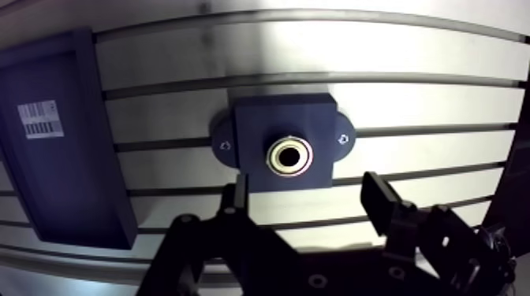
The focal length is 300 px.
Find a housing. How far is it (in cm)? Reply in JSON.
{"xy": [284, 118], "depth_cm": 21.7}
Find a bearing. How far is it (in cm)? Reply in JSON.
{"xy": [273, 157], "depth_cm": 22.3}
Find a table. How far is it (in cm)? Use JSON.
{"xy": [427, 103], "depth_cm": 23.8}
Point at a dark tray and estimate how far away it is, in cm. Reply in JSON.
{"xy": [55, 182], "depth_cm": 26.2}
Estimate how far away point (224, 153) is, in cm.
24.7
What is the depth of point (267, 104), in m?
0.216
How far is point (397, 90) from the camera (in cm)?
23.2
